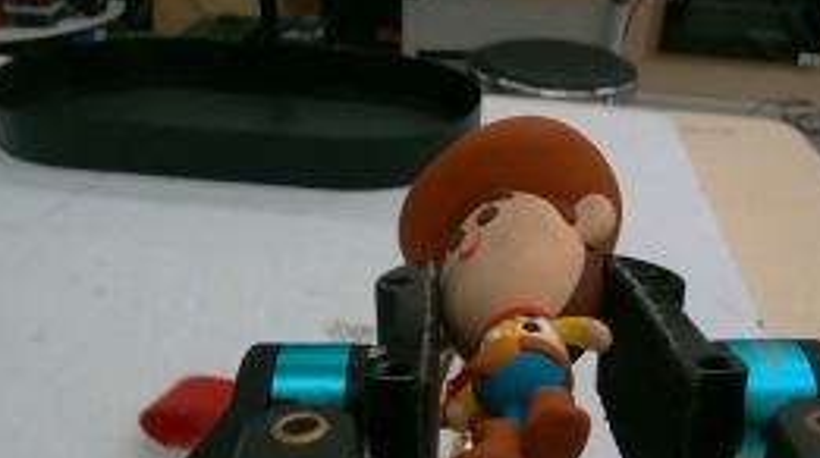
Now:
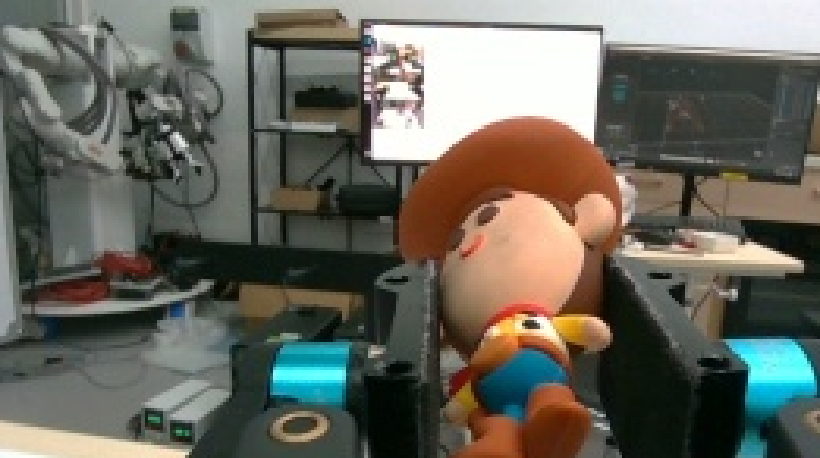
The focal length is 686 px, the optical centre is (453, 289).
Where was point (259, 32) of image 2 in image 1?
out of view
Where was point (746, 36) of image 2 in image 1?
out of view
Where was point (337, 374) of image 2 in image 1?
on the gripper
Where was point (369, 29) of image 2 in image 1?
out of view
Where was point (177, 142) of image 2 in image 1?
out of view
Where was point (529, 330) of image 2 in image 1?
moved
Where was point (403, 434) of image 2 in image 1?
on the gripper
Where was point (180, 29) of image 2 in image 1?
out of view
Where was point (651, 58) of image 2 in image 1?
out of view
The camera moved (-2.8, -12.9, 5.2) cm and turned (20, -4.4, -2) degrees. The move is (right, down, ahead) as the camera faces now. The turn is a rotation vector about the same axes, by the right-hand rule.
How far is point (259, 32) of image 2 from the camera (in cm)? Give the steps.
Same point in image 1: out of view, so can't triangulate
Estimated depth: about 293.5 cm
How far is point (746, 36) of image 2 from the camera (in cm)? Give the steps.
Same point in image 1: out of view, so can't triangulate
Estimated depth: about 277.0 cm
